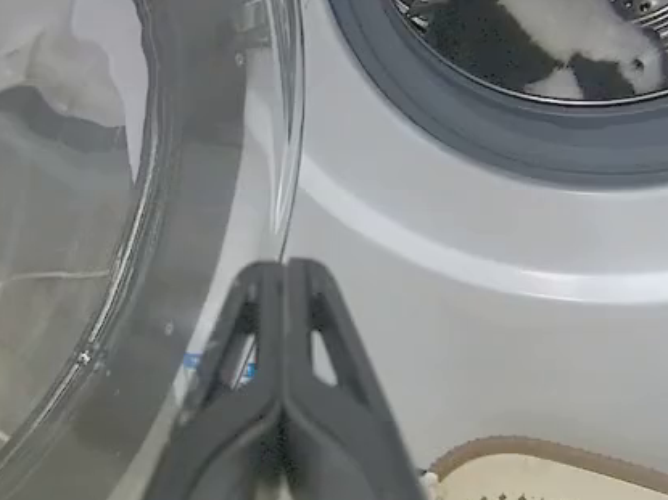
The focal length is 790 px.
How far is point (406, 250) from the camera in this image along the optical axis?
21.09 inches

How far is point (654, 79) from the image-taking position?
2.096 feet

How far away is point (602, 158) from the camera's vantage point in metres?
0.486

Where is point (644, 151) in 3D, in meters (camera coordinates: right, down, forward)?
(0.184, -0.059, 0.480)

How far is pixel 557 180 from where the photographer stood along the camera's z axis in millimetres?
502

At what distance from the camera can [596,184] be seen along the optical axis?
0.499 m

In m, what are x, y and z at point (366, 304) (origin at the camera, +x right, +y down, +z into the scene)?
(0.021, 0.039, 0.560)

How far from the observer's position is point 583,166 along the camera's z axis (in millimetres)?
494

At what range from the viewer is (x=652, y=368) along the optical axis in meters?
0.559

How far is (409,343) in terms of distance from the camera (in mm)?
580

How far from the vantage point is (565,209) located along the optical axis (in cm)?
51.4
